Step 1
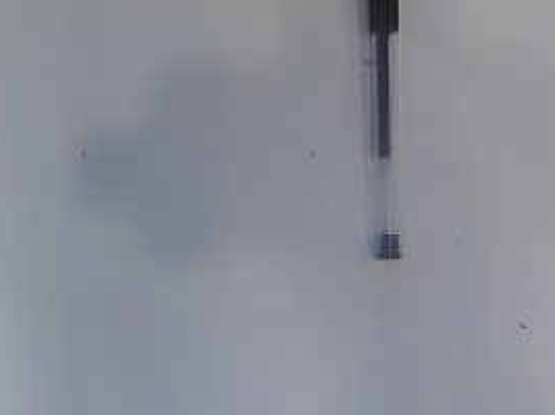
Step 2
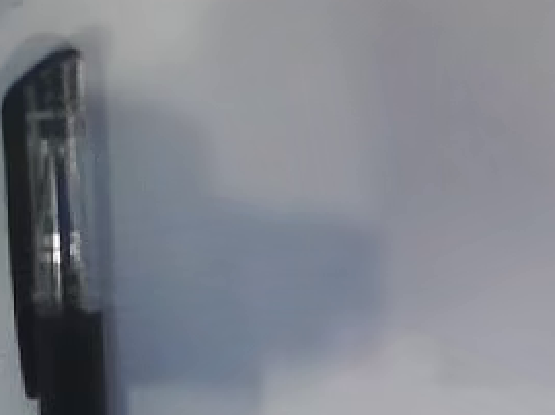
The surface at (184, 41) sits 15.4 cm from the camera.
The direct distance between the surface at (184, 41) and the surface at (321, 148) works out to 2.7 cm.
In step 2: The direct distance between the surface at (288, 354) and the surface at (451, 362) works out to 2.5 cm.
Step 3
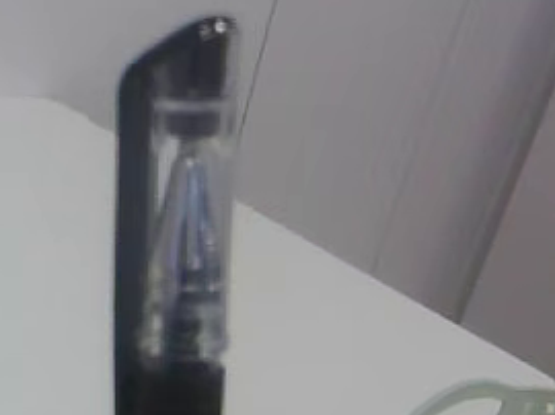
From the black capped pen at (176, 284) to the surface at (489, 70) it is 156.1 cm.
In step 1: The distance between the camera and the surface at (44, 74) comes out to 34.0 cm.
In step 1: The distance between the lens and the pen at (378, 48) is 38.3 cm.
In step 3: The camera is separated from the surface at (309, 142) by 136.0 cm.
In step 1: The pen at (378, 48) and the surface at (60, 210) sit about 13.3 cm from each other.
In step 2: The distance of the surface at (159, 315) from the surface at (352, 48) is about 5.0 cm.
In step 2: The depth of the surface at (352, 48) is 15.6 cm.
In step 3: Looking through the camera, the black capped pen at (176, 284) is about 10.8 cm away.
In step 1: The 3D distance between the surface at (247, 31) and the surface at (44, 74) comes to 7.6 cm.
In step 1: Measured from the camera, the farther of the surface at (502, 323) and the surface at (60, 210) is the surface at (502, 323).
